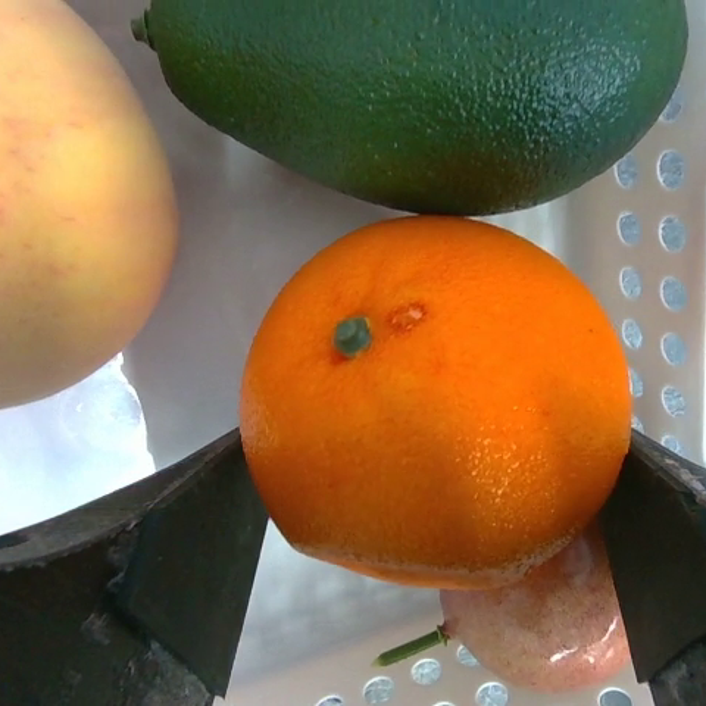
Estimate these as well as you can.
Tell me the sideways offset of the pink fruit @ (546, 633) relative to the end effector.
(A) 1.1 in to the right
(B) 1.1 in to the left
A
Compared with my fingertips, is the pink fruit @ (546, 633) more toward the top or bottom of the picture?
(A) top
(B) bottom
B
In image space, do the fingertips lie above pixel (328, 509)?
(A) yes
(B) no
A
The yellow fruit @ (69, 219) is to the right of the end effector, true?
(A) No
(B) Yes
A
